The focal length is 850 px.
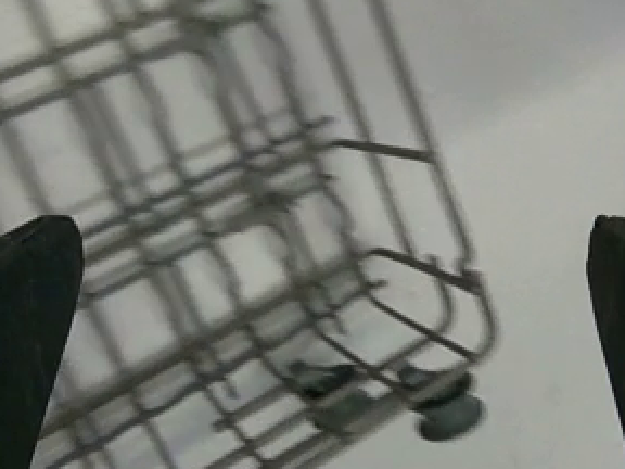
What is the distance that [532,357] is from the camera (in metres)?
0.467

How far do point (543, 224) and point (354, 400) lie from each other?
158 mm

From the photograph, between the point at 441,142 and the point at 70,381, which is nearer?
the point at 70,381

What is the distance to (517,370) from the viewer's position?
18.30 inches

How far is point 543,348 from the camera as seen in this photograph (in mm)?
469

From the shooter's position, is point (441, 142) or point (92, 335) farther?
point (441, 142)

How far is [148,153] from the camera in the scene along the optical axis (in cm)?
36.7

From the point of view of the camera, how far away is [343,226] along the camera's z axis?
41.0 centimetres

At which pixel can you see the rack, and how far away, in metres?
[98, 42], 0.351 metres

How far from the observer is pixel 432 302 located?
438 mm

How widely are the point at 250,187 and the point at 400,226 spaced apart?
7.4 centimetres

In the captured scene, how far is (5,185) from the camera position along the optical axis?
348 mm

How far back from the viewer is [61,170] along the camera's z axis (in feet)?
1.167

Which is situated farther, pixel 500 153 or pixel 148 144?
pixel 500 153

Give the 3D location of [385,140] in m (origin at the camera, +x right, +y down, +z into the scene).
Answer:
(0.036, -0.047, 0.413)

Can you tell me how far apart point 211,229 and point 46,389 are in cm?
24.3

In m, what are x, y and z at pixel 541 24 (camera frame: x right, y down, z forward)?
(0.121, -0.111, 0.435)

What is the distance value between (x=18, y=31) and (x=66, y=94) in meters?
0.031
